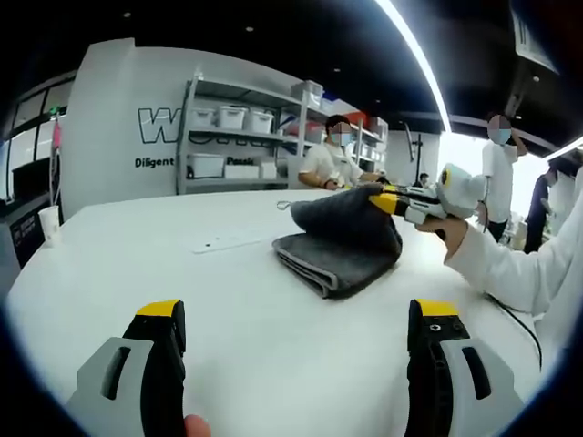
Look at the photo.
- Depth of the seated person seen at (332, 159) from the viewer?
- 1.60 m
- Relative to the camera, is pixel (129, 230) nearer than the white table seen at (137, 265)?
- No
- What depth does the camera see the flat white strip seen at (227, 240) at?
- 0.37 m
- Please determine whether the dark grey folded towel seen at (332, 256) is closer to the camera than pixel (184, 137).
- Yes
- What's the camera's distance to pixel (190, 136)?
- 2.06 m
